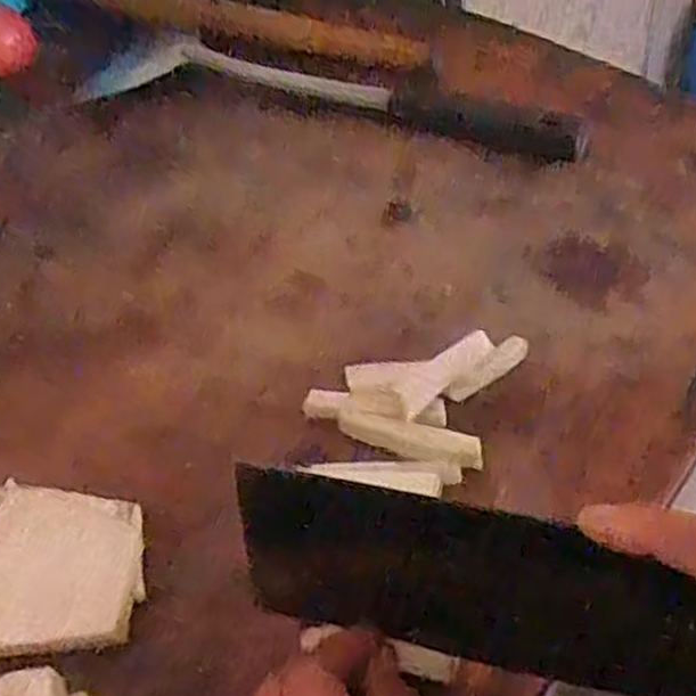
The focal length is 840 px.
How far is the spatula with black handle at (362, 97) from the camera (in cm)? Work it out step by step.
Endpoints: (100, 68), (584, 131)
Real size: about 31.3 cm
Apparent size = sqrt((584 - 100)^2 + (131 - 68)^2) = 488 px
Distance from the camera = focal length * real size / apparent size = 840 * 31.3 / 488 = 53.9 cm
